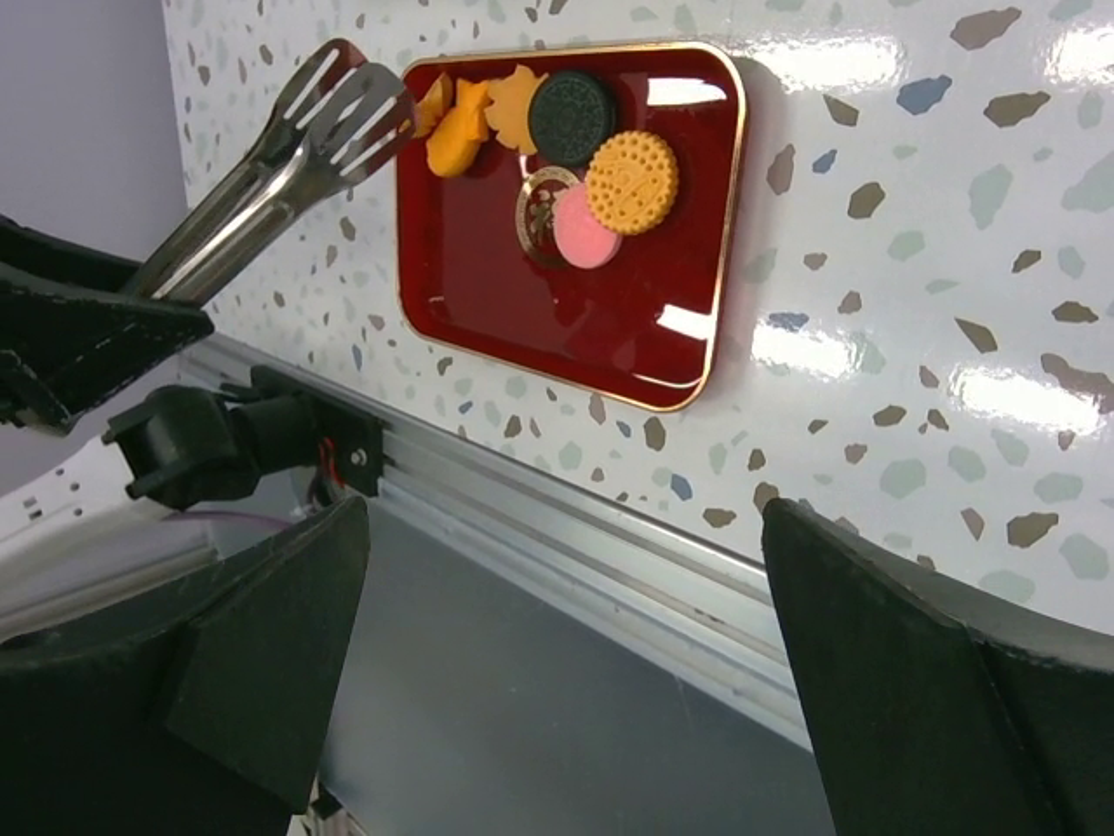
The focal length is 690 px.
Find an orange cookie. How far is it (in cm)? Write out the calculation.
Location: (632, 182)
Edge pixels: (632, 131), (632, 234)
Apparent span = 234 - 131 = 103 px
True span ≈ 4.7 cm
Depth = focal length × true span / apparent span = 690 × 4.7 / 103 = 31.5 cm
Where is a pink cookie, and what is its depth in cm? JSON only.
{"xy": [585, 242], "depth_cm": 36.2}
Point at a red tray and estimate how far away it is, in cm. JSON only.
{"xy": [624, 330], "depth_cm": 37.1}
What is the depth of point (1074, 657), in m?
0.061
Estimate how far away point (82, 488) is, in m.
0.474
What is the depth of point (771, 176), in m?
0.302
